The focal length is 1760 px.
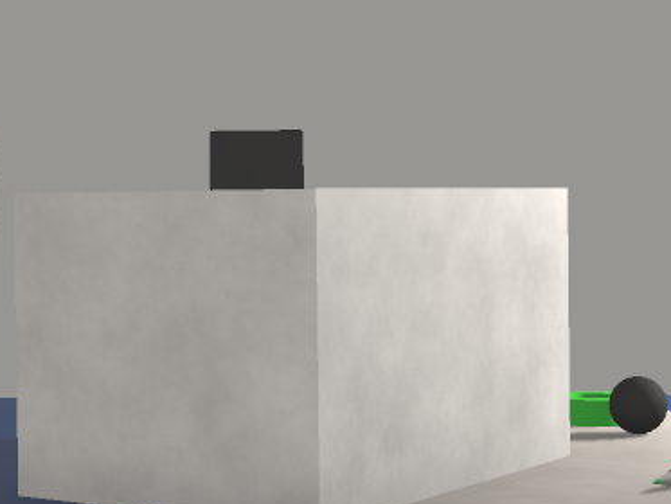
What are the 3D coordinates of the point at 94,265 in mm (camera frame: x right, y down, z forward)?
(-131, 7, 948)

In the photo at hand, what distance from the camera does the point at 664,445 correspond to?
1.178m

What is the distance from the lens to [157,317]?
0.927 meters

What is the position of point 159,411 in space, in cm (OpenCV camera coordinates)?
(-9.3, 8.4, 92.8)

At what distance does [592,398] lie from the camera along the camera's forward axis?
1284 millimetres

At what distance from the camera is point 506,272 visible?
1.054 meters

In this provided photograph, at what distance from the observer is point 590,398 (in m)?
1.284

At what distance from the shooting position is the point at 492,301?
1.038 m

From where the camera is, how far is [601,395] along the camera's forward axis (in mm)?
1318

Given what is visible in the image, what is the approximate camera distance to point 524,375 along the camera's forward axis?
1.076 m

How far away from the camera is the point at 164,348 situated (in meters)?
0.925
